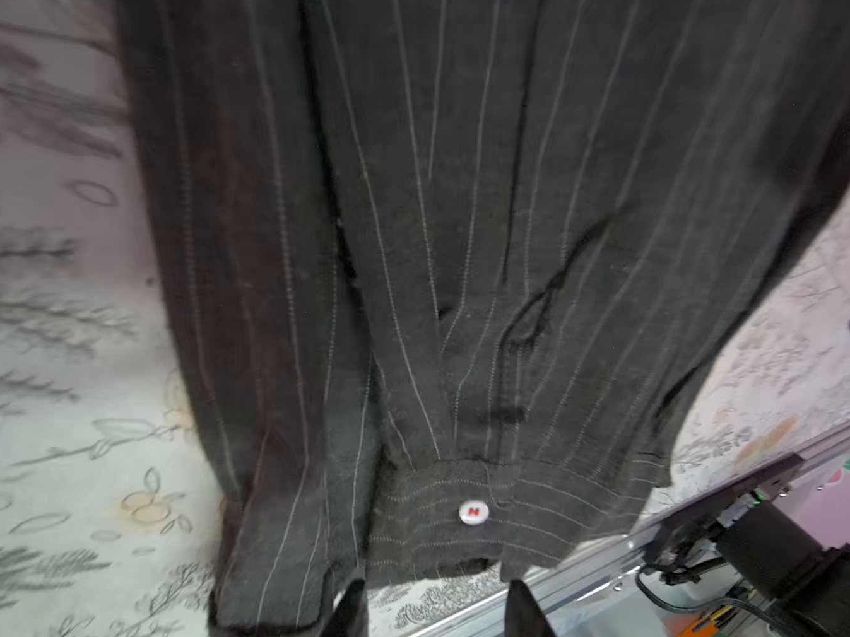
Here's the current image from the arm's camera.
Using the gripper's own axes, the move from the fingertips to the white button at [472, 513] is 0.5 inches to the right, 1.2 inches down and 2.2 inches forward.
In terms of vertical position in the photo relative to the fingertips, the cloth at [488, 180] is further up.
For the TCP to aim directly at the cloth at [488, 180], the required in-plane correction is 0.5 inches to the right and 3.1 inches up.
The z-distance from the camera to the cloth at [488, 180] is 3.7 inches.
